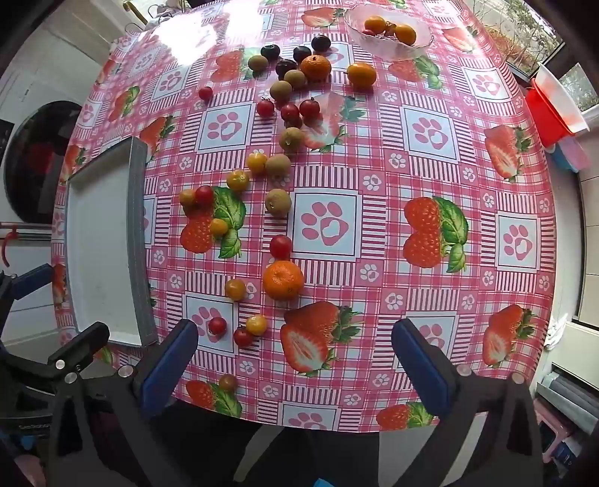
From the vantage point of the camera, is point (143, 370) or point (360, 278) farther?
point (360, 278)

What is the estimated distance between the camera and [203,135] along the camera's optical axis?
0.833 feet

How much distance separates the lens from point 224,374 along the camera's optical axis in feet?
0.824

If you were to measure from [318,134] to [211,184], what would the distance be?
0.136m

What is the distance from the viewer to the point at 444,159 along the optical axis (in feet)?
0.693

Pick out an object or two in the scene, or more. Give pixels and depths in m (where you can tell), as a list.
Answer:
- clear glass bowl (389, 32)
- pink strawberry-print cloth (389, 157): 0.221 m
- empty white rectangular tray (99, 244): 0.279 m

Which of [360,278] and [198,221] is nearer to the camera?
[360,278]

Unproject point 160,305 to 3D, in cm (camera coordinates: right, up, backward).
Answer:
(-17.6, -6.5, -26.4)

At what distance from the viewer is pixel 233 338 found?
0.235 m

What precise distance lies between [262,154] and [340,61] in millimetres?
185

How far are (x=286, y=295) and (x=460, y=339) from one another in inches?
8.42

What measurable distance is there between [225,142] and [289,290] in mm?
192

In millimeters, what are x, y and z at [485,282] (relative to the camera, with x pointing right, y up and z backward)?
(229, -32, -203)

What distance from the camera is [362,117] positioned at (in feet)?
0.740

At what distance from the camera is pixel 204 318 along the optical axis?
25.4 centimetres

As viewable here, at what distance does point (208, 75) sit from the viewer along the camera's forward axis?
0.253m

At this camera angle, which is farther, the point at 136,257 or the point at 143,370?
the point at 136,257

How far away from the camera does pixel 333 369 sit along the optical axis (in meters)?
0.230
